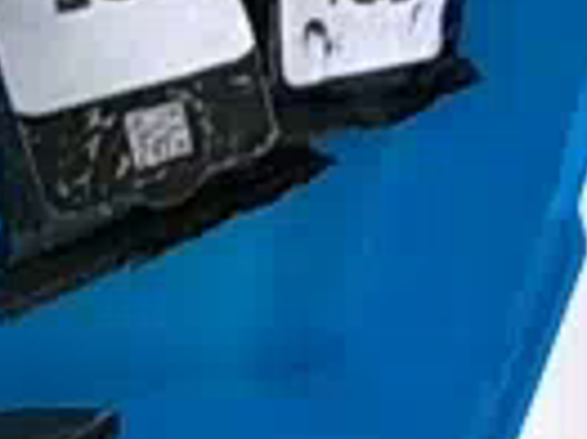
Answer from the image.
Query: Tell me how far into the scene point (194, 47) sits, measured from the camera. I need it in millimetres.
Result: 234
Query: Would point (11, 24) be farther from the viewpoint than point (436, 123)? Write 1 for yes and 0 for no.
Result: 0
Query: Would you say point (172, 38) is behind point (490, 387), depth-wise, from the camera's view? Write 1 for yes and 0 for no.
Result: 0
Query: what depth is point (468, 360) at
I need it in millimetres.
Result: 318
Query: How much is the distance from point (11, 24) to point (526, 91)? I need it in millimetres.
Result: 155
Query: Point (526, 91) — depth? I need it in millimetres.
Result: 296
